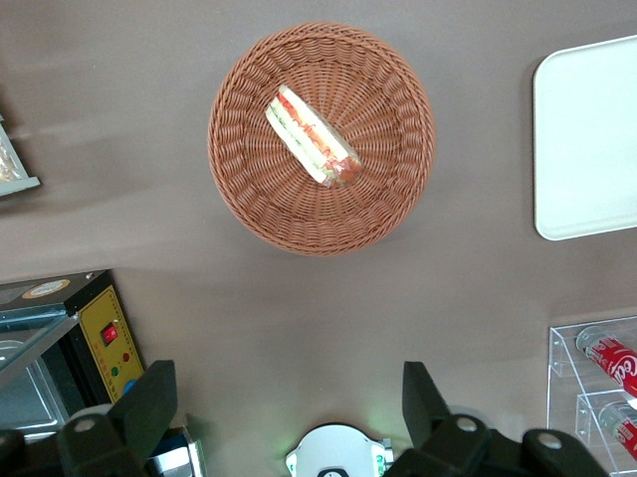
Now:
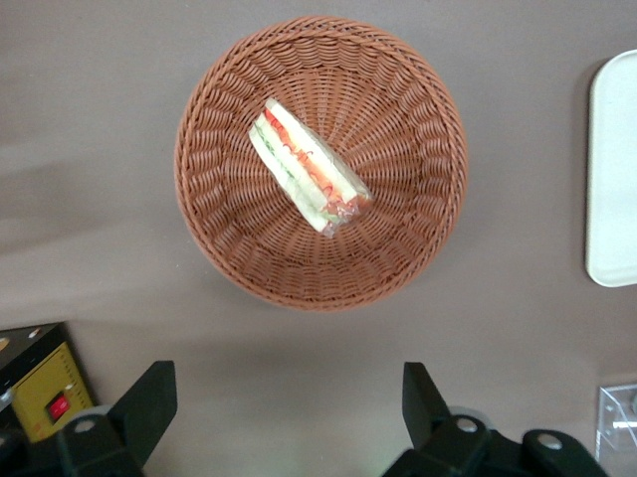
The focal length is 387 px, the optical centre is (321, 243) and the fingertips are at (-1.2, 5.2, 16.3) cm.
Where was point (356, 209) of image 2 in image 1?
[348, 167]
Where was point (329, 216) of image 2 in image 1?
[327, 171]
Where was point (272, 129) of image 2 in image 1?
[284, 109]
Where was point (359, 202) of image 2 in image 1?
[351, 163]
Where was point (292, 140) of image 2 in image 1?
[299, 116]
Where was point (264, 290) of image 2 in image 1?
[275, 238]
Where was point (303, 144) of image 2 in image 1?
[308, 119]
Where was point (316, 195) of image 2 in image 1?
[317, 156]
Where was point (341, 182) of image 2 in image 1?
[337, 146]
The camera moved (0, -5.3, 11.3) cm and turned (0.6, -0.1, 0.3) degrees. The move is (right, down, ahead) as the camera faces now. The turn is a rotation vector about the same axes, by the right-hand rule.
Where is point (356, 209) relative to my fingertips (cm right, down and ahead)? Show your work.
Match in image 1: (348, 167)
Lens distortion: small
With the camera's turn undone = (348, 167) rotated by (-0.6, 0.1, -0.3) degrees = (348, 171)
Shift in y = 171 - 209 = -38 px
Pixels from centre = 171 - 243 = -72 px
Depth = (focal length · move down - pixels from centre · move ahead) / shift = (387 · (-5.3) - (-72) · 11.3) / (-38) = (-2051.1 - (-813.6)) / (-38) = -1237.5 / (-38) = 32.6 cm
Right of the camera = (x - centre x) · depth / focal length = (356 - 321) · 32.6 / 387 = 2.9 cm
Down from the camera = (y - centre y) · depth / focal length = (209 - 243) · 32.6 / 387 = -2.9 cm
Offset = (right, down, depth) - fingertips = (2.9, -2.9, 32.6) - (-1.2, 5.2, 16.3) = (4.1, -8.1, 16.3) cm
Is that point where the fingertips would close? no
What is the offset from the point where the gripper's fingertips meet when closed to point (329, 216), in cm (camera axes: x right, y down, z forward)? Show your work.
Match in image 1: (327, 171)
Lens distortion: small
With the camera's turn undone = (327, 171) rotated by (-0.6, 0.1, -0.3) degrees = (327, 175)
Shift in y = 175 - 216 = -41 px
Pixels from centre = 175 - 243 = -68 px
Depth = (focal length · move down - pixels from centre · move ahead) / shift = (387 · (-5.3) - (-68) · 11.3) / (-41) = (-2051.1 - (-768.4)) / (-41) = -1282.7 / (-41) = 31.3 cm
Right of the camera = (x - centre x) · depth / focal length = (329 - 321) · 31.3 / 387 = 0.6 cm
Down from the camera = (y - centre y) · depth / focal length = (216 - 243) · 31.3 / 387 = -2.2 cm
Offset = (right, down, depth) - fingertips = (0.6, -2.2, 31.3) - (-1.2, 5.2, 16.3) = (1.8, -7.4, 15.0) cm
Is that point where the fingertips would close? no
